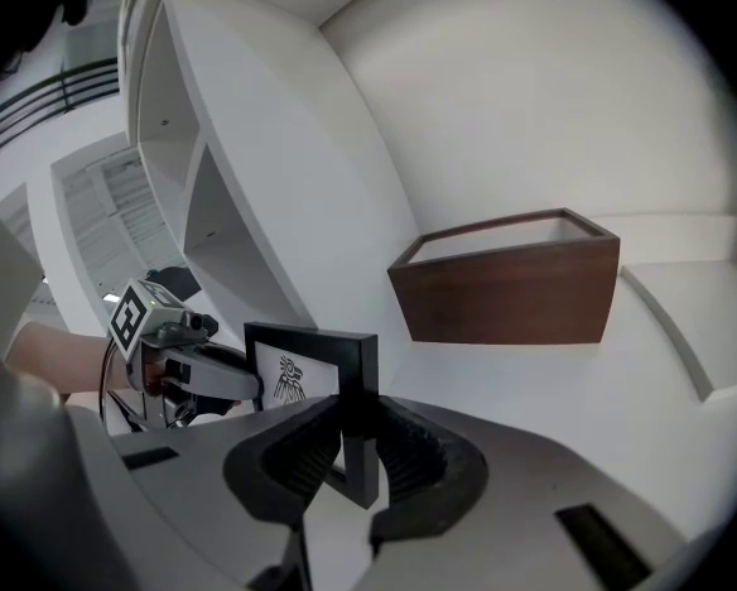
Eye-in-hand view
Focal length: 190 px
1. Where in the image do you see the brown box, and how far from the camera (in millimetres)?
<509, 288>, 137 millimeters
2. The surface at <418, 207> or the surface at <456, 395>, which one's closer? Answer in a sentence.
In the comparison between the surface at <456, 395> and the surface at <418, 207>, the closer to the camera is the surface at <456, 395>.
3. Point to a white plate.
I'd need a view that shows the white plate, and this one doesn't.
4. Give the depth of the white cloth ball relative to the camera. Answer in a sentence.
I don't see the white cloth ball anywhere in the frame.
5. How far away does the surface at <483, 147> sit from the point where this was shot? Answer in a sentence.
Relative to the camera, the surface at <483, 147> sits at a depth of 185 millimeters.
